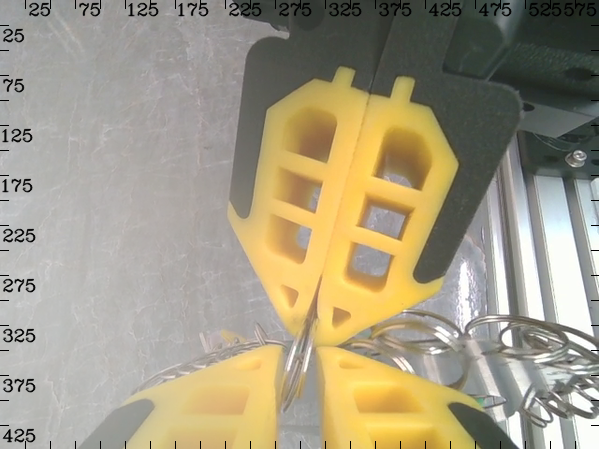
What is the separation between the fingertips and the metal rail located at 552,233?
Something like 10.2 inches.
